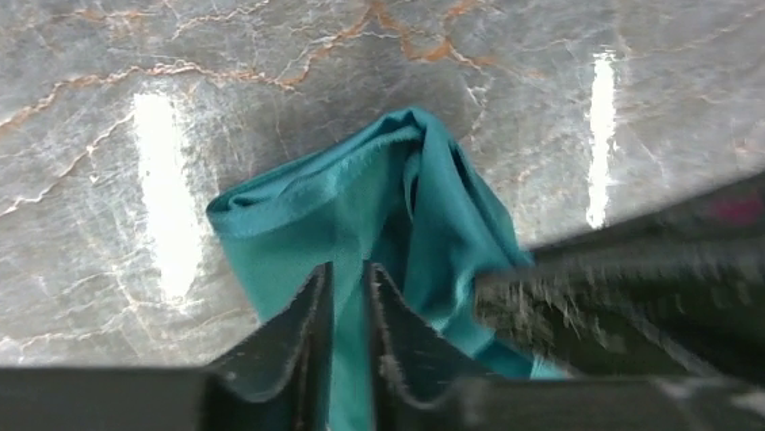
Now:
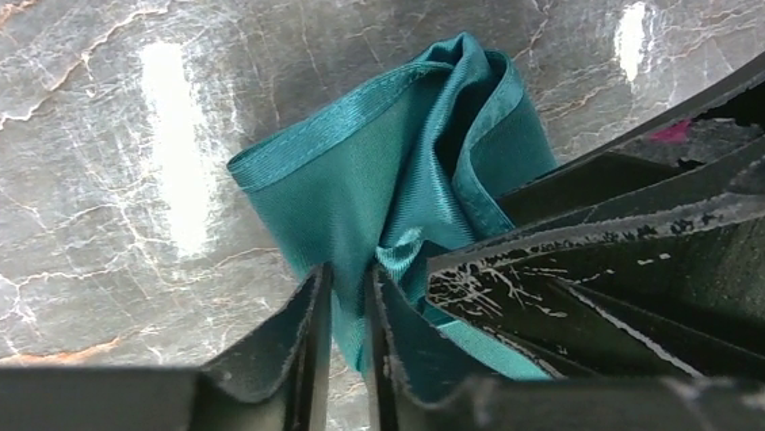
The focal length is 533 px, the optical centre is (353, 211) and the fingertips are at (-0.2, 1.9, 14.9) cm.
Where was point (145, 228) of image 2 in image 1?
[138, 293]
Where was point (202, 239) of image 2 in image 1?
[189, 302]
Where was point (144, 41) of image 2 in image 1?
[140, 134]
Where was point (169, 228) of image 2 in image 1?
[160, 293]
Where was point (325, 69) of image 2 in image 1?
[296, 156]
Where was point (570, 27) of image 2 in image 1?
[505, 117]
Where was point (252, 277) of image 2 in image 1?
[233, 335]
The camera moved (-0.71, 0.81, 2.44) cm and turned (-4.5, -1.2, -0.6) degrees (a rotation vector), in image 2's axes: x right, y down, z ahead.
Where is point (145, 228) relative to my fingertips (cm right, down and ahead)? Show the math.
Match in image 1: (138, 293)
Lens distortion: small
Without the rotation = (138, 293) rotated by (4.5, 1.2, 0.6) degrees = (152, 248)
Shift in y = 248 - 228 = 20 px
Pixels from centre = 248 - 211 = 37 px
Depth = (focal length * move down - pixels from centre * move ahead) / shift = (533 * 0.81 - 37 * 2.44) / 20 = (431.73 - 90.28) / 20 = 341.45 / 20 = 17.1 cm
Right of the camera = (x - centre x) * depth / focal length = (145 - 353) * 17.1 / 533 = -6.7 cm
Down from the camera = (y - centre y) * depth / focal length = (228 - 211) * 17.1 / 533 = 0.5 cm
Offset = (right, down, depth) - fingertips = (-6.7, 0.5, 17.1) - (-0.2, 1.9, 14.9) = (-6.5, -1.4, 2.2) cm
If I closed now, would that point be between the fingertips? no
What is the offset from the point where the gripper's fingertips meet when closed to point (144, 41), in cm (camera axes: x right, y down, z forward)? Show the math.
Match in image 1: (140, 134)
Lens distortion: small
Without the rotation = (140, 134) rotated by (4.5, 1.2, 0.6) degrees = (151, 89)
Shift in y = 89 - 41 = 48 px
Pixels from centre = 89 - 211 = -122 px
Depth = (focal length * move down - pixels from centre * move ahead) / shift = (533 * 0.81 - (-122) * 2.44) / 48 = (431.73 - (-297.68)) / 48 = 729.41 / 48 = 15.2 cm
Right of the camera = (x - centre x) * depth / focal length = (144 - 353) * 15.2 / 533 = -6.0 cm
Down from the camera = (y - centre y) * depth / focal length = (41 - 211) * 15.2 / 533 = -4.8 cm
Offset = (right, down, depth) - fingertips = (-6.0, -4.8, 15.2) - (-0.2, 1.9, 14.9) = (-5.8, -6.7, 0.3) cm
If I closed now, would that point be between the fingertips? no
